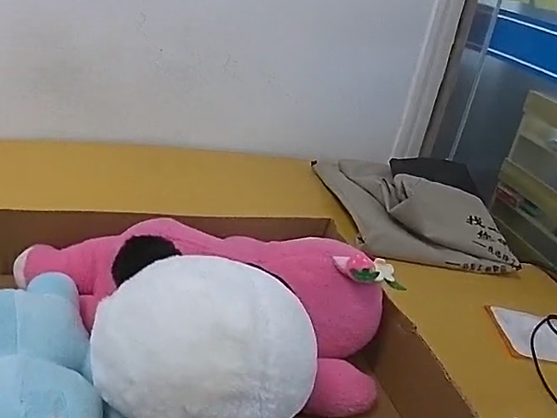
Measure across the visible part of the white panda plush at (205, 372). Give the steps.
Physical size ~ 14.7 cm
Endpoints: (91, 352), (310, 392)
Apparent size = sqrt((310 - 91)**2 + (392 - 352)**2) = 223 px
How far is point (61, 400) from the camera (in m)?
0.30
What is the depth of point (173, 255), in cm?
37.0
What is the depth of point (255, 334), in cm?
32.2
